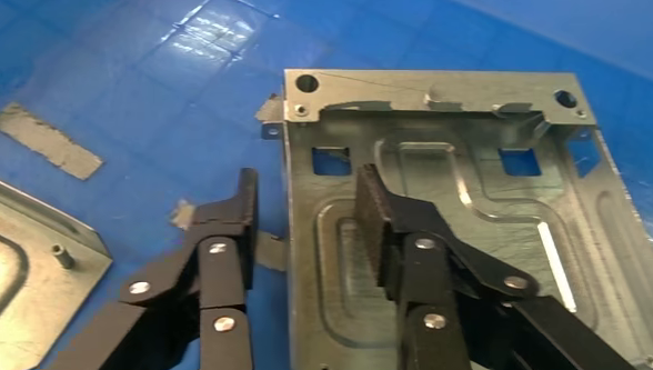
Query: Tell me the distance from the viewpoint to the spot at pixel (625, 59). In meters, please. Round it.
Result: Roughly 0.28 meters from the viewpoint.
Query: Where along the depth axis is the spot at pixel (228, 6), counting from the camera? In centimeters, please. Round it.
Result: Close to 27 centimeters.
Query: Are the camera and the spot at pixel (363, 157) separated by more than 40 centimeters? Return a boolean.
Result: False
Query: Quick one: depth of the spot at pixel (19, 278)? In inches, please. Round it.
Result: I'd estimate 7 inches.
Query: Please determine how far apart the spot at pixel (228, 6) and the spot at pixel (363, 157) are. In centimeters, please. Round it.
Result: Around 15 centimeters.
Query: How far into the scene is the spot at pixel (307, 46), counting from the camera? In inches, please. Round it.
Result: I'd say 10 inches.
